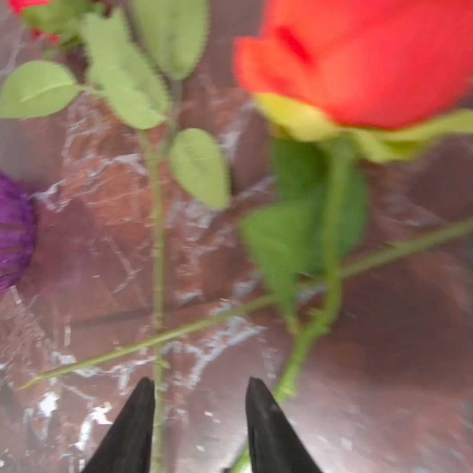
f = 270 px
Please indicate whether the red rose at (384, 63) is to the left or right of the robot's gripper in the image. Right
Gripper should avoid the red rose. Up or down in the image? Down
